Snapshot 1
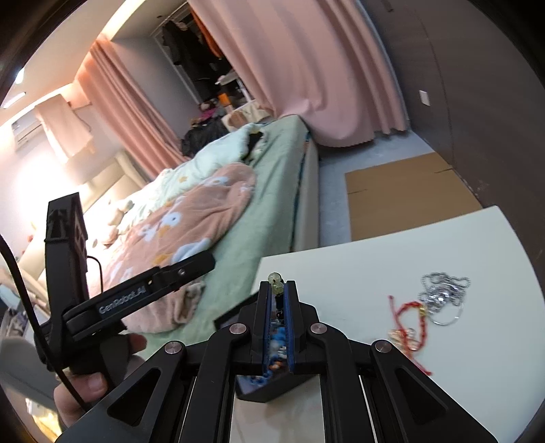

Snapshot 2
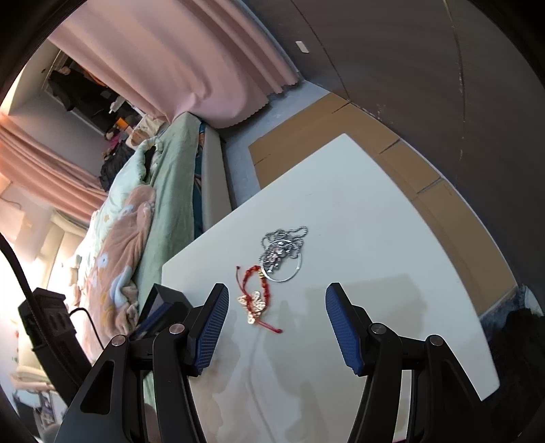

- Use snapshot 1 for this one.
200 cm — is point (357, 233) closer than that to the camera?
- Yes
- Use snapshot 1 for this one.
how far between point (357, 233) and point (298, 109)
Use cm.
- 98.6 cm
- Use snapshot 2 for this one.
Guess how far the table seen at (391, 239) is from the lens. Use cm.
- 18.4 cm
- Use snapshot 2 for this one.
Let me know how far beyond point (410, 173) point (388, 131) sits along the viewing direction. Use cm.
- 11.9 cm
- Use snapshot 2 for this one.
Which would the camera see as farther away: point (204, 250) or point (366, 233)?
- Point (204, 250)
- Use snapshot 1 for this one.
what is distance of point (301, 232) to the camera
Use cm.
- 68.2 cm
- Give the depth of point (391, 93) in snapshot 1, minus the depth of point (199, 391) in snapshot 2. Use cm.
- 83.7 cm
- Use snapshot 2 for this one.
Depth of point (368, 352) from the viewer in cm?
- 6.5 cm
